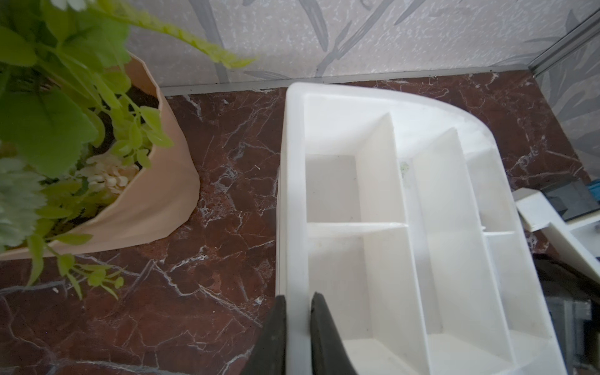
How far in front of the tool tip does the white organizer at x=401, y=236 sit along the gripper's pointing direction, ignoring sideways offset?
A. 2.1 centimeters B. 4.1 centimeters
B
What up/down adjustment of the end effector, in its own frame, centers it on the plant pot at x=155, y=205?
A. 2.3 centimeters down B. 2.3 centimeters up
A
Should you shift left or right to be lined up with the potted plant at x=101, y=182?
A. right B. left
B
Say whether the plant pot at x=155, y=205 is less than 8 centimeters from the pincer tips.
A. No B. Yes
A
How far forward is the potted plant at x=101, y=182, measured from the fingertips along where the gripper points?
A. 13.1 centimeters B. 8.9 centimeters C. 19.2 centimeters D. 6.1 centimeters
B
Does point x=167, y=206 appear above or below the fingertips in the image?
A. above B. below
A
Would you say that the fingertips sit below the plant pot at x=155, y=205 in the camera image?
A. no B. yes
B
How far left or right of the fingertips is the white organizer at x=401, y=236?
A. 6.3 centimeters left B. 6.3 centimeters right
B
